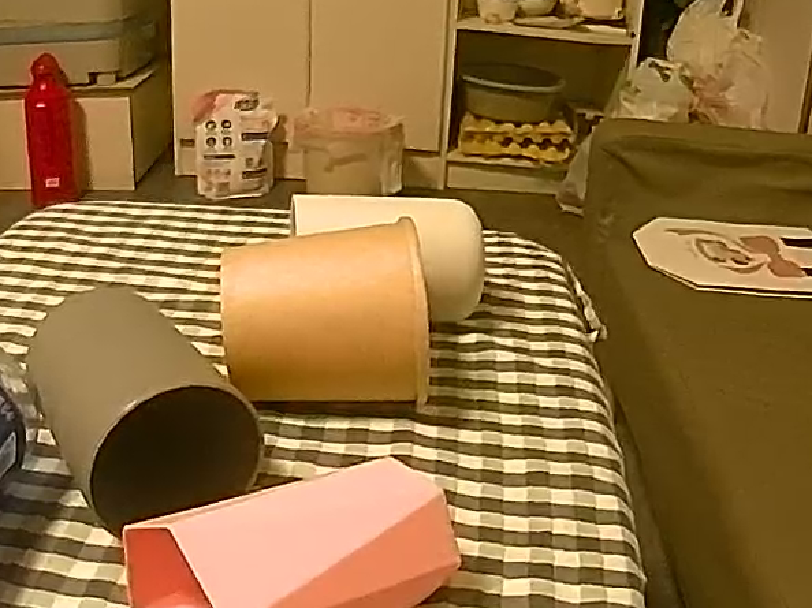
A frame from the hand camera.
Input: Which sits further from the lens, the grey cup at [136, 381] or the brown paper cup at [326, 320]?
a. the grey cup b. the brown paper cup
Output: b
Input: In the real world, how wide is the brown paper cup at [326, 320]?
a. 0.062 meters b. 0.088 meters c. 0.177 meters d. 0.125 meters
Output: b
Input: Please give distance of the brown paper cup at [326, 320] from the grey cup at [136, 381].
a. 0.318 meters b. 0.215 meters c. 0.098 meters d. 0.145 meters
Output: c
